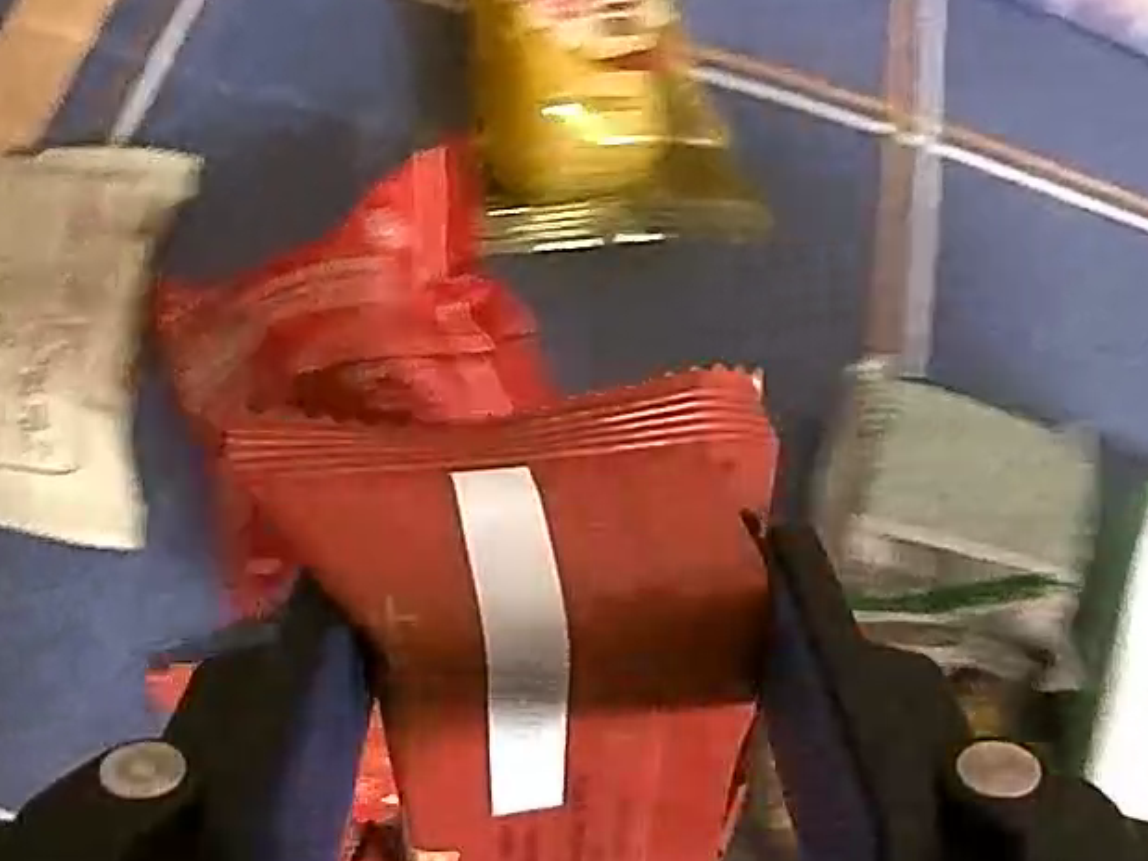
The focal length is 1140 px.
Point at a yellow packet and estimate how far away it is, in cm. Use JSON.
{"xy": [586, 60], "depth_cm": 24.6}
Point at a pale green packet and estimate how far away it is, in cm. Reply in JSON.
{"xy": [957, 505], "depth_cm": 22.8}
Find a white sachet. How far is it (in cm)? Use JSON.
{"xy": [32, 347], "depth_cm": 21.8}
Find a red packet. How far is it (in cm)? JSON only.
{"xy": [561, 589], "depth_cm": 10.9}
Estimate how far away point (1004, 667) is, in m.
0.213
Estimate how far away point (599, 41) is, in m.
0.247
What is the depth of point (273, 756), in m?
0.081
